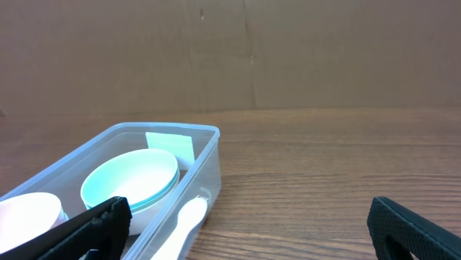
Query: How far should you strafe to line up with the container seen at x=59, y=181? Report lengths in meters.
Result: 0.231 left
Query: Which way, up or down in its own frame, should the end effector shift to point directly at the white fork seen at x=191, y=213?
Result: down
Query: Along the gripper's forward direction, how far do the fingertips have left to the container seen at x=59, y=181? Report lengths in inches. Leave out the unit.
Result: 6.8
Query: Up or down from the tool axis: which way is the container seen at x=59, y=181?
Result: down
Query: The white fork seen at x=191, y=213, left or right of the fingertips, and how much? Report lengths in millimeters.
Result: 71 left
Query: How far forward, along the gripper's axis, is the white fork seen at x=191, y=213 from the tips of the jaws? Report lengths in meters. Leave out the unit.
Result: 0.173
